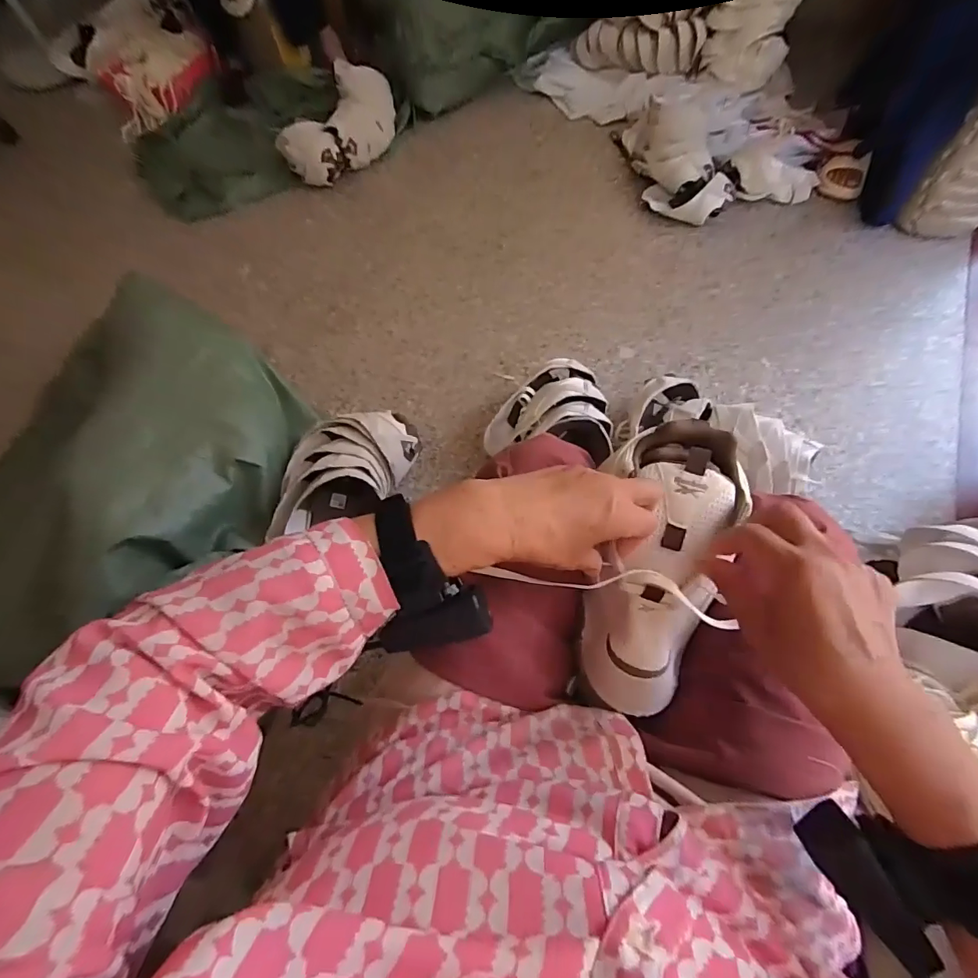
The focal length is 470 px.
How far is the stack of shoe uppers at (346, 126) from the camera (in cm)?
129.6
